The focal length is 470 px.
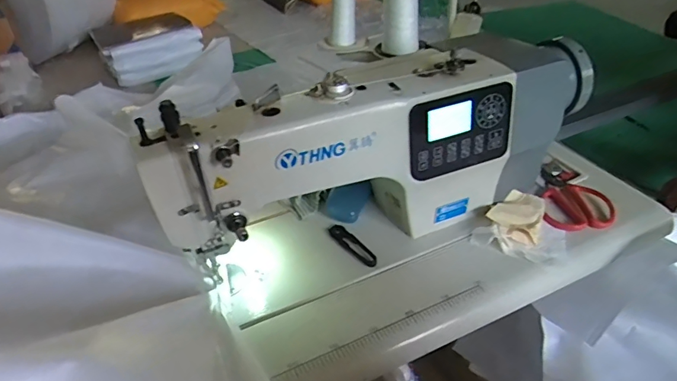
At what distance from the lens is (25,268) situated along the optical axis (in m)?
0.583

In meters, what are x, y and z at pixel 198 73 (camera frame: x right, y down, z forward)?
(-0.609, -0.511, 2.035)

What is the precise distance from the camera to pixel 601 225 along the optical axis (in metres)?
0.657

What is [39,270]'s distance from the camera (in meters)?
0.585

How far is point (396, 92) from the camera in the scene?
0.558 meters

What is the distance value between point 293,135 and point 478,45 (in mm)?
442

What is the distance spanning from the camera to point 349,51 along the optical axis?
1.029 metres

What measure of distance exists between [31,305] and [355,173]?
0.414 meters

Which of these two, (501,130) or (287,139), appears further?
(501,130)

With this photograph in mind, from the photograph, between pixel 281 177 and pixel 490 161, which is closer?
pixel 281 177

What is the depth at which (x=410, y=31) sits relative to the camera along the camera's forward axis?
944 millimetres

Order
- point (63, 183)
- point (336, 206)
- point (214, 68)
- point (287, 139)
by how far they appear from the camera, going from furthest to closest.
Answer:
point (214, 68), point (63, 183), point (336, 206), point (287, 139)

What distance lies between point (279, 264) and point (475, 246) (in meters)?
0.285

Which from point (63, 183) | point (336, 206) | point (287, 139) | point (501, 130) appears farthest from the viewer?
point (63, 183)

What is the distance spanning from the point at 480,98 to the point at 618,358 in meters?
0.466

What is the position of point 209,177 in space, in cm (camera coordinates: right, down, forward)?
(-13.8, -1.4, 49.9)

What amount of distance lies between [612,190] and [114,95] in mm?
2111

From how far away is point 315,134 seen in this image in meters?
0.525

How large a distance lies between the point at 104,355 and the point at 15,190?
0.547 m

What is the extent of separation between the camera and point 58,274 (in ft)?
1.920

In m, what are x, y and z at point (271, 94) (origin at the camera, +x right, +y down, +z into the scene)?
(-0.078, -0.112, 0.542)

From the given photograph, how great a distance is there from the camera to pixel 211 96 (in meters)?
2.070

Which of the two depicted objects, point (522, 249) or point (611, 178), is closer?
point (522, 249)
